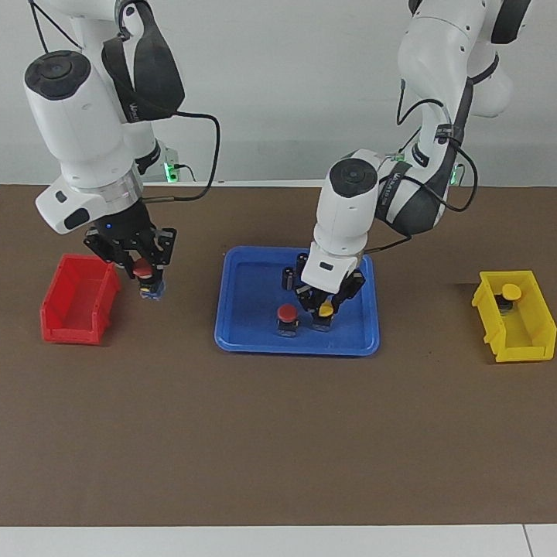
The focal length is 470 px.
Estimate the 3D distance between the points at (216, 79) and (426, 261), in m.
1.038
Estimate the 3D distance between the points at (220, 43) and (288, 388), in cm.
119.8
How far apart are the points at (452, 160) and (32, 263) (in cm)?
91.2
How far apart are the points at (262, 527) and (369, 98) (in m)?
1.499
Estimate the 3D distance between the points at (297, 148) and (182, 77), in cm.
136.9
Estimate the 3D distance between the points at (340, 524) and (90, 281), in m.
0.711
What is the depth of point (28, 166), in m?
1.939
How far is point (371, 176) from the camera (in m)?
0.674
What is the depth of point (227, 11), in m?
1.486
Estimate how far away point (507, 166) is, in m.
2.049
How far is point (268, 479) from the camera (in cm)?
82.5
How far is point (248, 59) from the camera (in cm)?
161.7
